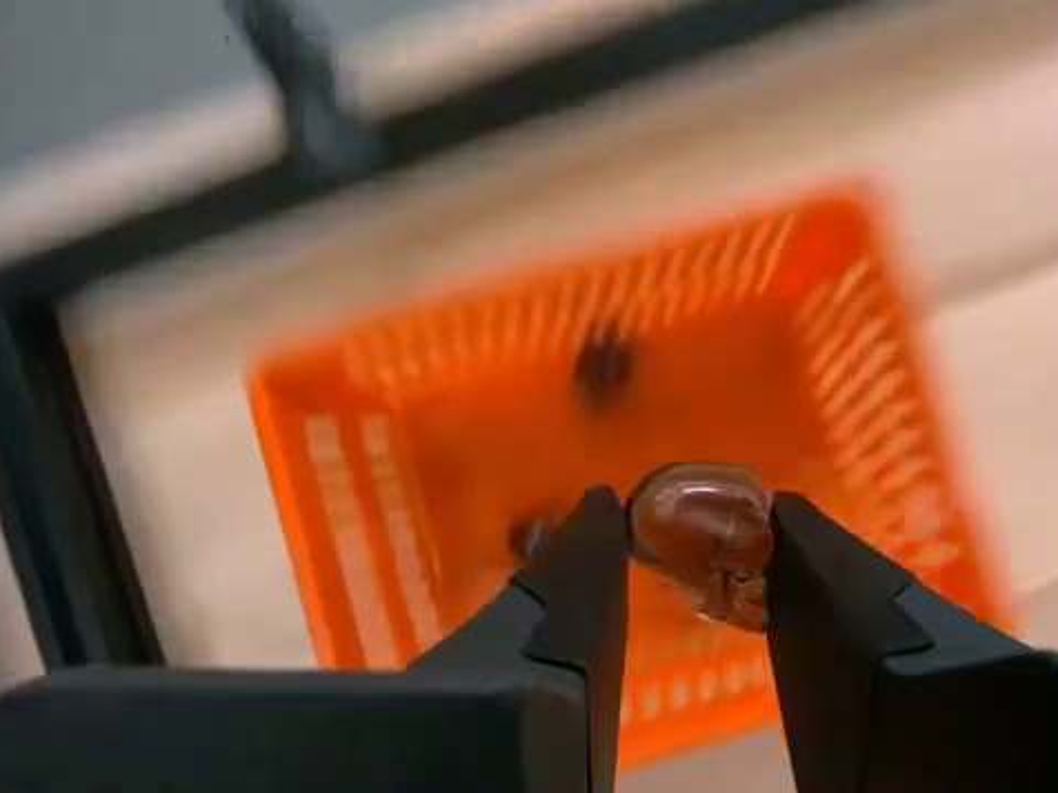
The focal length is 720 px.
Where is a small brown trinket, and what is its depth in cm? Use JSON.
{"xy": [703, 529], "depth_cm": 9.9}
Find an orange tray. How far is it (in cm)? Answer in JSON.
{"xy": [443, 434], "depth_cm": 21.7}
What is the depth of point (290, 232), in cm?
22.1
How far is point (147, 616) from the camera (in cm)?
21.8
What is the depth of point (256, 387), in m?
0.168
